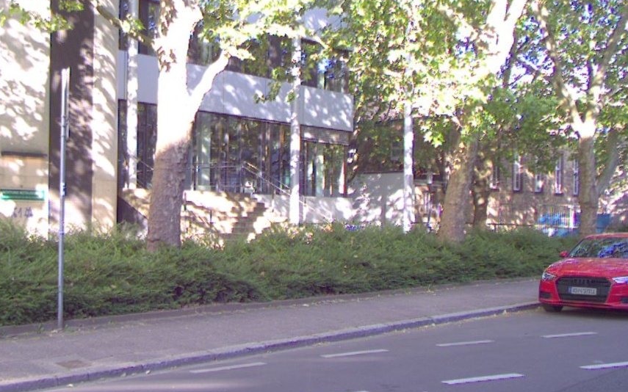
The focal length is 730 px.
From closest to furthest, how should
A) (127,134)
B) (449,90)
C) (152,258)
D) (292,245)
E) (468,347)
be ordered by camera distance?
(468,347), (152,258), (292,245), (449,90), (127,134)

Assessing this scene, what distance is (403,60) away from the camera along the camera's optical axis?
57.3ft

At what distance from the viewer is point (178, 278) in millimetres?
10565

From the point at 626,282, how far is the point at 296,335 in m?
6.36

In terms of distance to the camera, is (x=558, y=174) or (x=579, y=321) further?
(x=558, y=174)

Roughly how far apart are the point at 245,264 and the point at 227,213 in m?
9.35

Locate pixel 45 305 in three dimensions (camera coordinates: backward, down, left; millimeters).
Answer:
(-8815, 1342, 3392)

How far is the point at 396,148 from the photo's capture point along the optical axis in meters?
41.3

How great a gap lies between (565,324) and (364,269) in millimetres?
3793

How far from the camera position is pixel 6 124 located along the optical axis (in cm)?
1666

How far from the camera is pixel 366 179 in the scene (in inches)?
1688

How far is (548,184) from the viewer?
59574 mm

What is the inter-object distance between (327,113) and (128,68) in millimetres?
14834

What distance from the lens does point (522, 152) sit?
5081cm

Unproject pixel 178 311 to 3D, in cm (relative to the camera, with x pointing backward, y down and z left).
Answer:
(-1044, 163, 196)

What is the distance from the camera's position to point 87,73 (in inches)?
730

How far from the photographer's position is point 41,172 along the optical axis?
1740 centimetres

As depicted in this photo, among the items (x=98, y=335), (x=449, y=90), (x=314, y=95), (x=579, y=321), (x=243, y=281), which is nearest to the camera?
(x=98, y=335)

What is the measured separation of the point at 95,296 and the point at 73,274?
449 millimetres

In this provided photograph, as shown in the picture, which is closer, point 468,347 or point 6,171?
point 468,347

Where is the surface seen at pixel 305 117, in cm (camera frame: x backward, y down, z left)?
(-3320, -334, 46)

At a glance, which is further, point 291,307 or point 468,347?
point 291,307

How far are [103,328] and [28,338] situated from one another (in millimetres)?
1070
